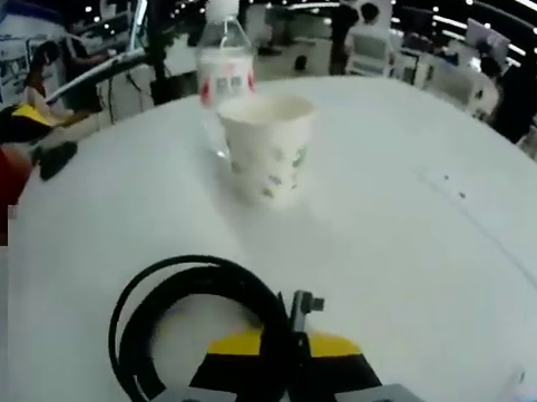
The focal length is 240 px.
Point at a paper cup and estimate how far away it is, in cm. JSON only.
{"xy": [269, 127], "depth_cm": 14.2}
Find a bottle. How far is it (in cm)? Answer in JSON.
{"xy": [226, 51], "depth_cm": 17.0}
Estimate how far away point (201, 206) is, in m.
0.20
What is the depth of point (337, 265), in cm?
16.1
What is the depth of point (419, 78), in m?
2.31
